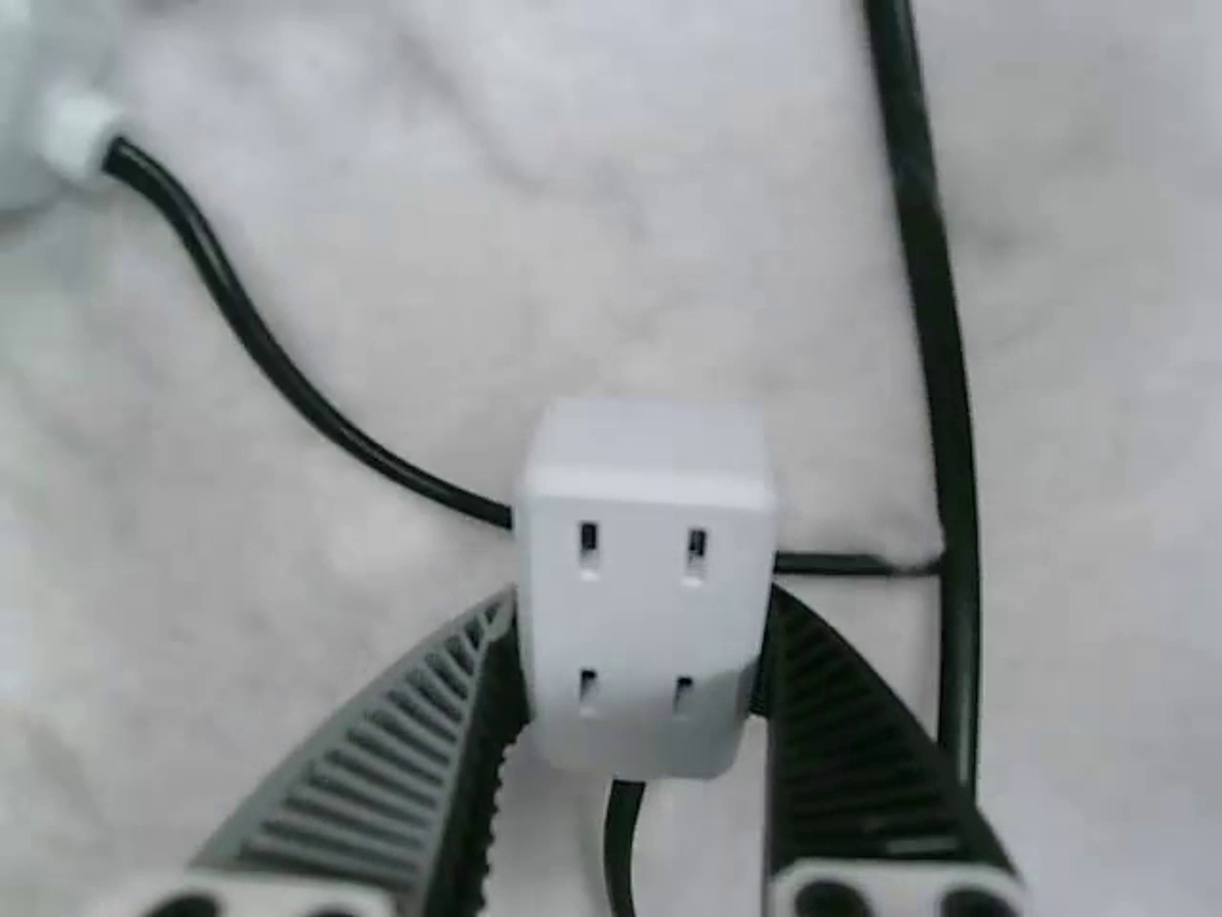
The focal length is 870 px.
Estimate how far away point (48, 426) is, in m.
0.120
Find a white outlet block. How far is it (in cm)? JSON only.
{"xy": [648, 553], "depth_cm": 9.7}
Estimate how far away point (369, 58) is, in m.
0.099
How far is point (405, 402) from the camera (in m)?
0.115
